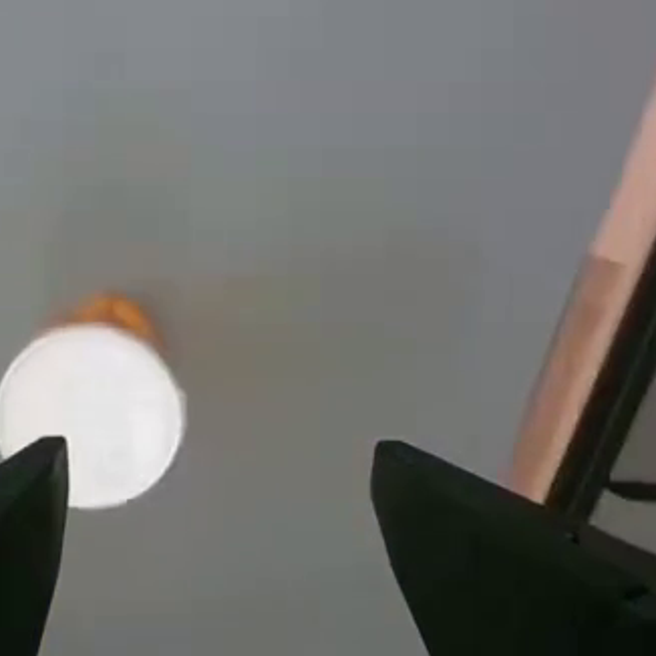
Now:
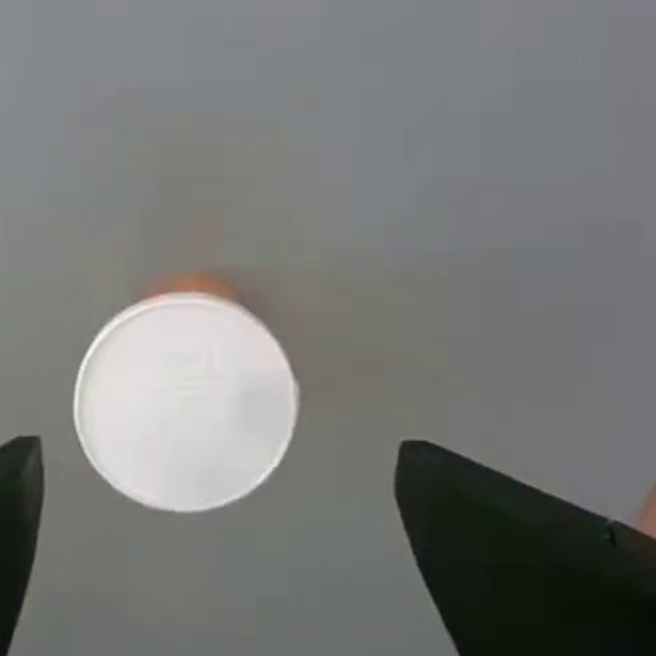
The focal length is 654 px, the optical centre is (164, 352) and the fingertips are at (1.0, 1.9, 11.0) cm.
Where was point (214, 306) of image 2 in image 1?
[107, 335]
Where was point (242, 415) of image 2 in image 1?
[135, 423]
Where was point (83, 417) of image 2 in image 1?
[3, 432]
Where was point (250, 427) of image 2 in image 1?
[146, 433]
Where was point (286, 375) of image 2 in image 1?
[171, 389]
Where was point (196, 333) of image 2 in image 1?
[91, 359]
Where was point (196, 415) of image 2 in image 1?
[95, 426]
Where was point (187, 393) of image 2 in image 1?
[89, 409]
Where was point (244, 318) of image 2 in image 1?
[133, 343]
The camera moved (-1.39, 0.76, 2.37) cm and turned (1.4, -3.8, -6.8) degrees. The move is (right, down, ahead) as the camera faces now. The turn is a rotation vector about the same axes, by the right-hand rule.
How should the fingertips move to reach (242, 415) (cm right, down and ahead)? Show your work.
Same point in image 1: (135, 423)
Lens distortion: small
Without the rotation = (135, 423) rotated by (-1.4, 3.8, 6.8) degrees = (169, 438)
Shift in x = 169 - 242 = -73 px
Pixels from centre = 169 - 164 = 5 px
Depth = (focal length * move right - pixels from centre * move ahead) / shift = (654 * (-1.39) - 5 * 2.37) / (-73) = (-909.06 - 11.85) / (-73) = -920.91 / (-73) = 12.6 cm
Right of the camera = (x - centre x) * depth / focal length = (242 - 164) * 12.6 / 654 = 1.5 cm
Down from the camera = (y - centre y) * depth / focal length = (415 - 352) * 12.6 / 654 = 1.2 cm
Offset = (right, down, depth) - fingertips = (1.5, 1.2, 12.6) - (1.0, 1.9, 11.0) = (0.5, -0.7, 1.6) cm
Is that point where the fingertips would close? no
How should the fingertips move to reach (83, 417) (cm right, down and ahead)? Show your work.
Same point in image 1: (3, 432)
Lens distortion: small
Without the rotation = (3, 432) rotated by (-1.4, 3.8, 6.8) degrees = (39, 430)
Shift in x = 39 - 83 = -44 px
Pixels from centre = 39 - 164 = -125 px
Depth = (focal length * move right - pixels from centre * move ahead) / shift = (654 * (-1.39) - (-125) * 2.37) / (-44) = (-909.06 - (-296.25)) / (-44) = -612.81 / (-44) = 13.9 cm
Right of the camera = (x - centre x) * depth / focal length = (83 - 164) * 13.9 / 654 = -1.7 cm
Down from the camera = (y - centre y) * depth / focal length = (417 - 352) * 13.9 / 654 = 1.4 cm
Offset = (right, down, depth) - fingertips = (-1.7, 1.4, 13.9) - (1.0, 1.9, 11.0) = (-2.7, -0.5, 2.9) cm
Is that point where the fingertips would close? no
